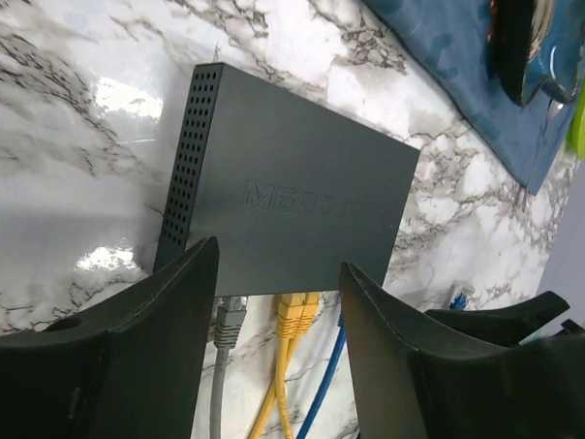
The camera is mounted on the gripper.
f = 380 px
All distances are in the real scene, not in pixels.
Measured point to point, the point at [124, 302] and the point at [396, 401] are 6.6 cm apart.
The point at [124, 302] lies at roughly 9.0 cm from the camera.
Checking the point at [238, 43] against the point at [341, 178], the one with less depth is the point at [238, 43].
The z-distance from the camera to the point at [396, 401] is 5.5 cm.
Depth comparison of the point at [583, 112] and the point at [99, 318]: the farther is the point at [583, 112].
